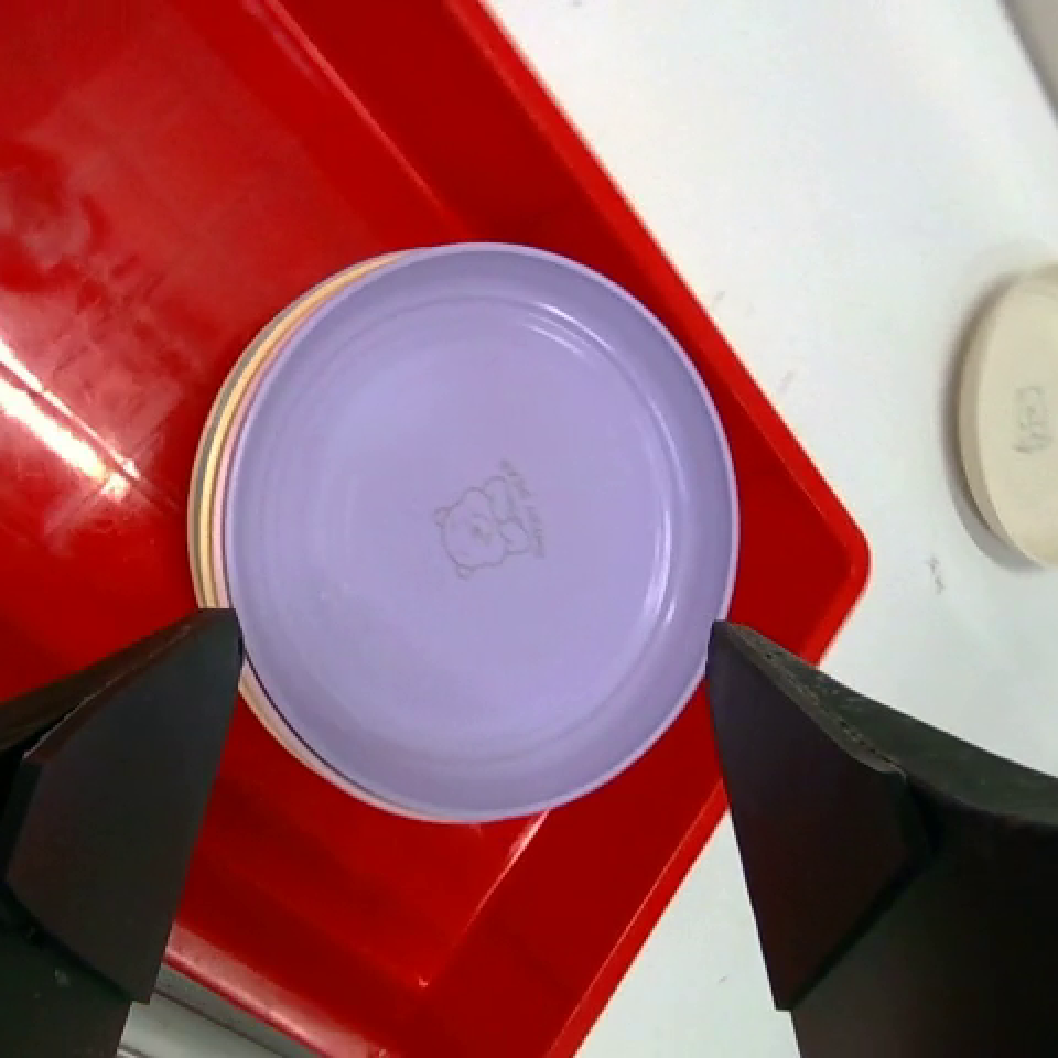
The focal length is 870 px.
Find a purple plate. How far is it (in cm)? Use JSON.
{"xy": [481, 508], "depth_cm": 31.9}
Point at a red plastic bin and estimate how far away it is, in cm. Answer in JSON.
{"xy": [65, 203], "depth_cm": 29.0}
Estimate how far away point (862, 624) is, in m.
0.506
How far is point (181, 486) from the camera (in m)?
0.313
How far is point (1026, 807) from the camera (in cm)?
6.8
